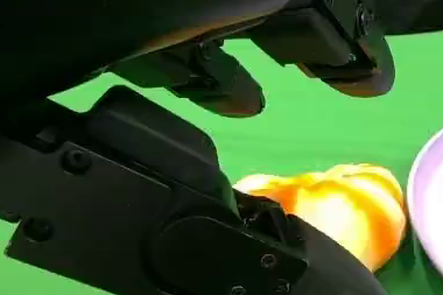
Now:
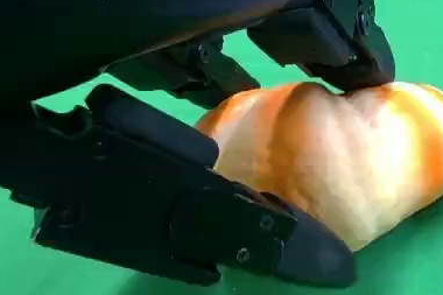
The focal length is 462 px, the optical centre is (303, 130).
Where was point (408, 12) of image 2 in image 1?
hidden
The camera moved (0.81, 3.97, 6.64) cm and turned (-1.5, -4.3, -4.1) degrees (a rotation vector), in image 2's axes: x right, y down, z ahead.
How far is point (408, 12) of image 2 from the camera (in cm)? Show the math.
Same point in image 1: hidden, so can't triangulate
Depth ~ 34.8 cm
